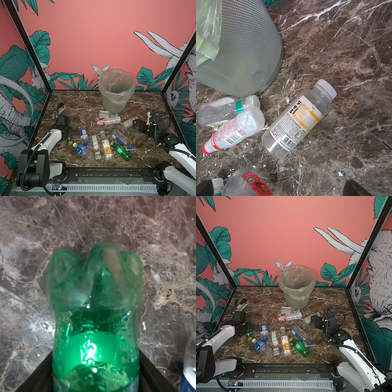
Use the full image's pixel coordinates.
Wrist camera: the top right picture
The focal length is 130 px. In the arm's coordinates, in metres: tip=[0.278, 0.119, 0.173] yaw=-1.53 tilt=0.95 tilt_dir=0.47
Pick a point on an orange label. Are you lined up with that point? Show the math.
Orange label: pixel (295, 123)
Going straight down, the gripper lands at: (323, 175)
Error right in the image ≈ -0.023 m
Error up in the image ≈ 0.076 m
Image right, in the arm's axes = (cos(yaw), sin(yaw)) = (cos(-1.53), sin(-1.53)) = (0.041, -0.999)
Image up, in the arm's axes = (-sin(yaw), cos(yaw)) = (0.999, 0.041)
Move = error right * image right + error up * image up = -0.023 * (0.041, -0.999) + 0.076 * (0.999, 0.041) = (0.075, 0.026) m
Target = tip + move = (0.278, 0.119) + (0.075, 0.026) = (0.353, 0.145) m
Length of the move = sqrt(0.075^2 + 0.026^2) = 0.079 m
Lined up (within 0.02 m)? 0.079 >= 0.02, so no
